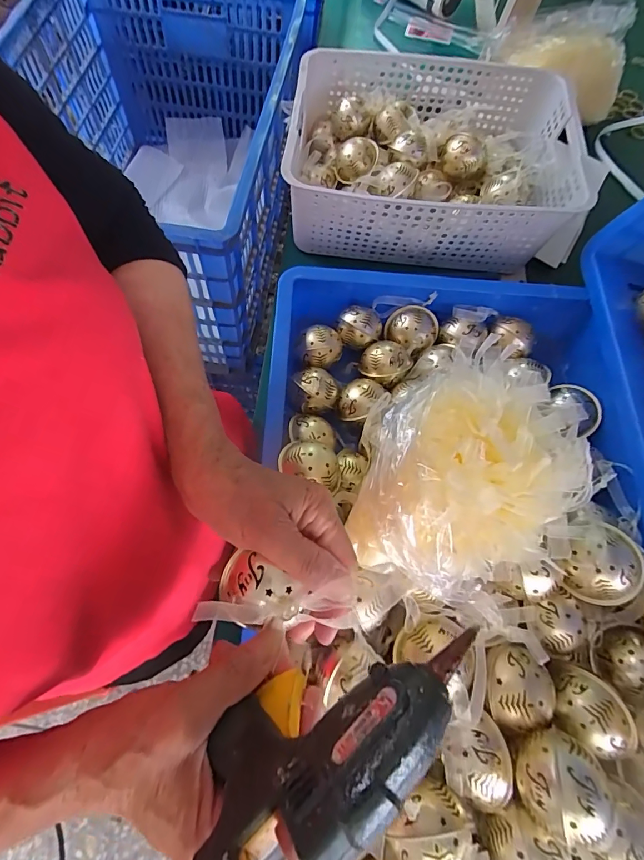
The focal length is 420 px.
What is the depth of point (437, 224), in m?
0.500
